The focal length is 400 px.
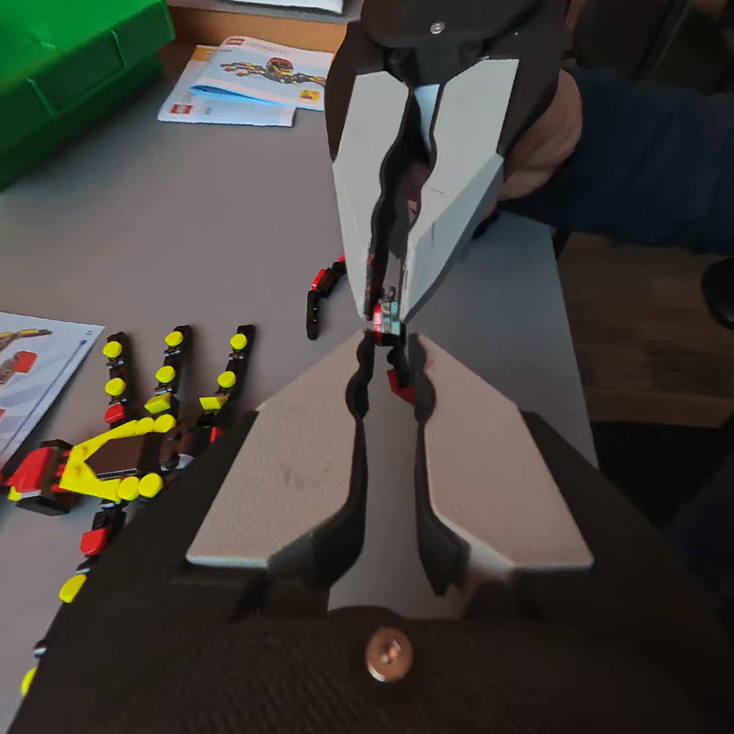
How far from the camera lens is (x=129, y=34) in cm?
31.2

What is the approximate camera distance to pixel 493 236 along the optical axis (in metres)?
0.263

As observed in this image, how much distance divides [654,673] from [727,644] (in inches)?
0.53

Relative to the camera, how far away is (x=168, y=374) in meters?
0.191

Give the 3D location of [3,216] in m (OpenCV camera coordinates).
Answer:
(-0.225, -0.094, 0.270)

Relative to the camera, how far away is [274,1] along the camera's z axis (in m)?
0.378

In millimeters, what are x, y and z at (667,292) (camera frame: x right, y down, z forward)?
(944, -233, 1199)

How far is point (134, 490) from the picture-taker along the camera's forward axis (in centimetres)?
15.1

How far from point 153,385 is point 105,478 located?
0.197ft

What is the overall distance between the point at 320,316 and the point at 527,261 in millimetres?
136

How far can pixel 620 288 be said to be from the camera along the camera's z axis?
1211 mm

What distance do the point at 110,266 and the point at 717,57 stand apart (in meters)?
1.555

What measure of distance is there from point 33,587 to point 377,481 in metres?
0.134

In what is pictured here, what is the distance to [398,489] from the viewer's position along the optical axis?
0.577 feet

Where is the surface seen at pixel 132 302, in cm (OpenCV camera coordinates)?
(-12.8, -3.6, 23.3)

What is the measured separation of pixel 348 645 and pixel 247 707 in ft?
0.041

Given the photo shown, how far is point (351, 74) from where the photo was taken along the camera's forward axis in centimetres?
16.8

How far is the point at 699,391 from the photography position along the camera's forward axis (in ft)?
3.333
